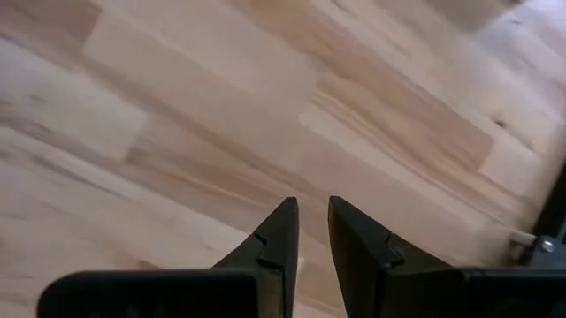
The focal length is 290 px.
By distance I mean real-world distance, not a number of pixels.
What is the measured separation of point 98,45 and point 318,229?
189mm

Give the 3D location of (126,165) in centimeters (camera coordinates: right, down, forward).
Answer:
(-10.1, 0.4, 17.9)

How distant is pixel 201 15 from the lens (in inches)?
7.20

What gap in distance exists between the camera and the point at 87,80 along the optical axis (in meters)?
0.170

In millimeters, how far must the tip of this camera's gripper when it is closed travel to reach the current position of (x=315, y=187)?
105

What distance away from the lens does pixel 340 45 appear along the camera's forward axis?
0.685 feet

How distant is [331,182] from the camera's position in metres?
0.217

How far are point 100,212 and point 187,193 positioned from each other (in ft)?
0.175

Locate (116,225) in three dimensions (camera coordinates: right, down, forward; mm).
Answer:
(-109, 42, 181)

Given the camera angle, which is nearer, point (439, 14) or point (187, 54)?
point (187, 54)

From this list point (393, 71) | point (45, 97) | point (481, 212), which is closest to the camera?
point (45, 97)

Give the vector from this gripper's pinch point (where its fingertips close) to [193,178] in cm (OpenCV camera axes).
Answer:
(-7.3, -0.6, 8.1)

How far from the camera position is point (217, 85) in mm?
189

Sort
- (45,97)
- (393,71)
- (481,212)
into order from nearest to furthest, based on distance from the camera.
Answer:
(45,97)
(393,71)
(481,212)

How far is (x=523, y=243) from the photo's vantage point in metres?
0.269

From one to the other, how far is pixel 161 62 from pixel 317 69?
0.104 meters

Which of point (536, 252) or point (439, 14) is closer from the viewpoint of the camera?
point (439, 14)

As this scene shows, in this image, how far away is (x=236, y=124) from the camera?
19.5 cm

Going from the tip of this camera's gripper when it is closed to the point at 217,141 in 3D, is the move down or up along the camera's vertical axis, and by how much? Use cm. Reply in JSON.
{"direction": "up", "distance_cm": 3.1}

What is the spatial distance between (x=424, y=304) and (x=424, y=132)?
215 millimetres

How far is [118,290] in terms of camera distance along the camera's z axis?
3.6 cm

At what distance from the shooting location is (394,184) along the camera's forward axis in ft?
0.757

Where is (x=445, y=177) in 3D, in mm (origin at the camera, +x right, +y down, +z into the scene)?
(135, 15, 243)

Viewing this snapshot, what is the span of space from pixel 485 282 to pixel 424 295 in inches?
0.44

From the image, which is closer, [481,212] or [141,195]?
[141,195]

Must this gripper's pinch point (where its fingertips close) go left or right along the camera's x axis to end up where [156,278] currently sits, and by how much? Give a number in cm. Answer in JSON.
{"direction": "left", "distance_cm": 2.7}

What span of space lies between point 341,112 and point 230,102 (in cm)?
8.2
